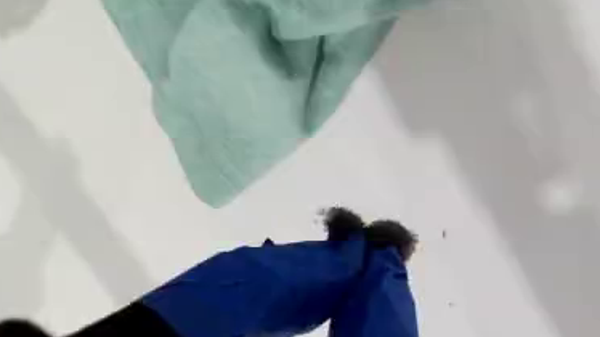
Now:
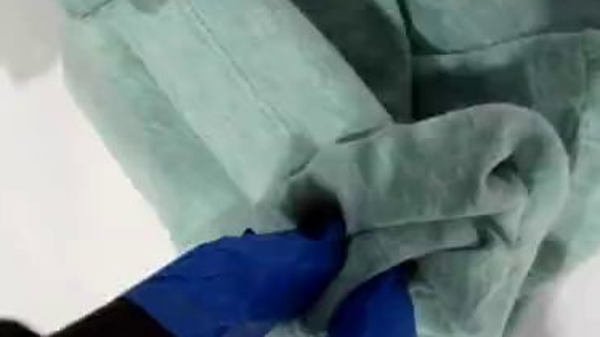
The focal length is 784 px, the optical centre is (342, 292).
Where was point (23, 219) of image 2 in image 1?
out of view
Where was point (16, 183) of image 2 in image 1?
out of view
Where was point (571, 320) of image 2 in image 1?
out of view
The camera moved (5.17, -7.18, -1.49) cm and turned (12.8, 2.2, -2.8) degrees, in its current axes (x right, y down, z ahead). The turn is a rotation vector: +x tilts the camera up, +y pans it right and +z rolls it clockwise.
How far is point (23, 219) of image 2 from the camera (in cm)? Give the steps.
Match in image 1: out of view, so can't triangulate
Depth by eye ≈ 29.7 cm
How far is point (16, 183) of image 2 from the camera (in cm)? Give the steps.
Match in image 1: out of view, so can't triangulate
Depth by eye ≈ 29.5 cm
